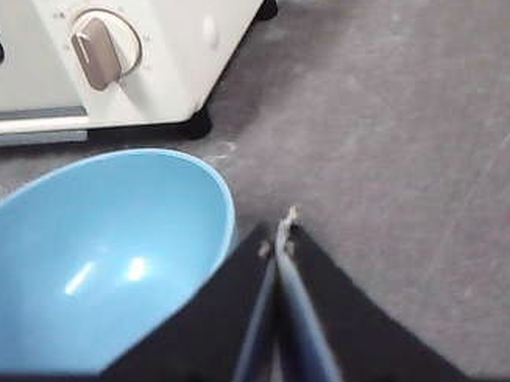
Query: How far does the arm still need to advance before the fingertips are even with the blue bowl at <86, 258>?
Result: 6 inches
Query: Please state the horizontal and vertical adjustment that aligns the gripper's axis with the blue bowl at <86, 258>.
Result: left: 3 inches, down: 4 inches
